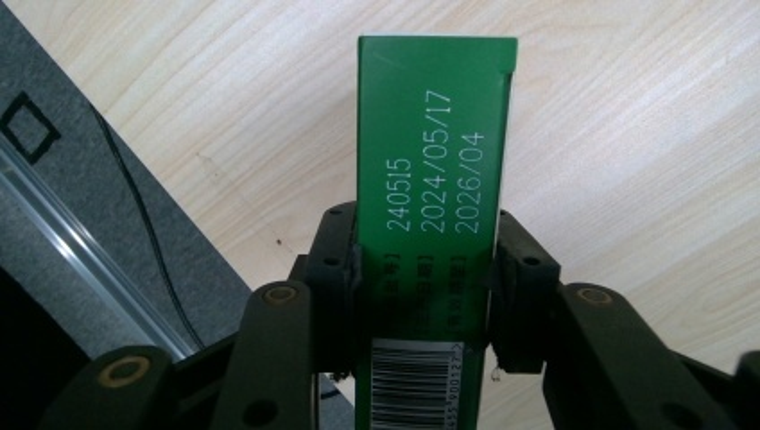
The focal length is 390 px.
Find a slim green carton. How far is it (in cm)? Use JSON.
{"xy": [434, 77], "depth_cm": 7.6}
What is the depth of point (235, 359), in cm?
5.6
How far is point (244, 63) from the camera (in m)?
0.208
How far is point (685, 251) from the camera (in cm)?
21.4
